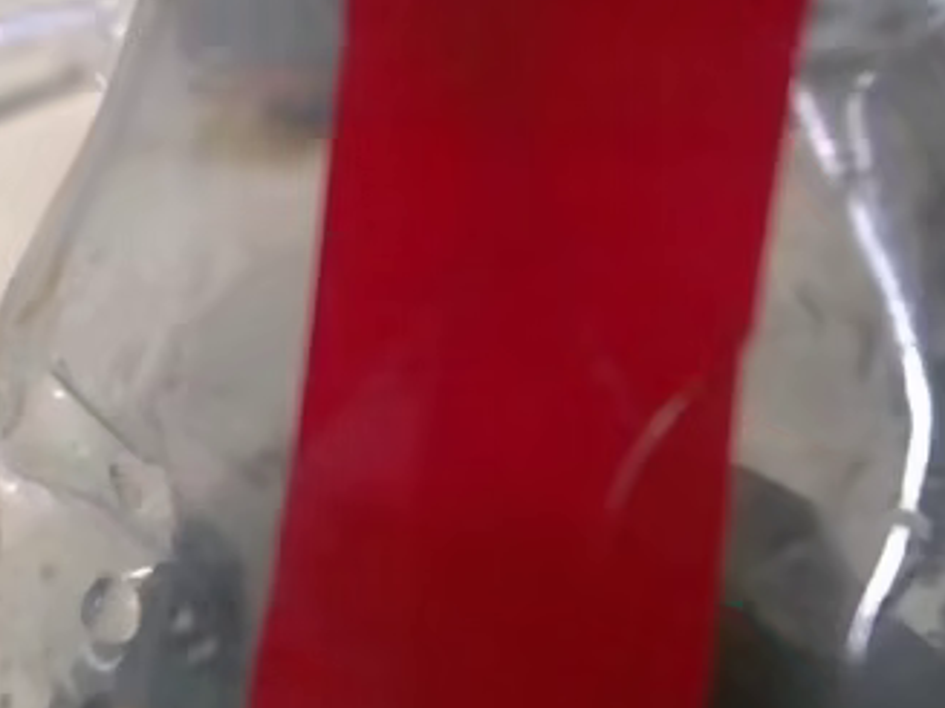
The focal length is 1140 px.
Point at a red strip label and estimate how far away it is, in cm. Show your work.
Pixel: (533, 374)
Edges: (307, 373), (732, 421)
Span in the image = √((732 - 307)² + (421 - 373)²) = 428 px
Real span ≈ 2.3 cm
Depth = focal length × real span / span in the image = 1140 × 2.3 / 428 = 6.1 cm
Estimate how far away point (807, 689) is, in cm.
6.7
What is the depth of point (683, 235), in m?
0.061
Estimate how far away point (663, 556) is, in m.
0.060
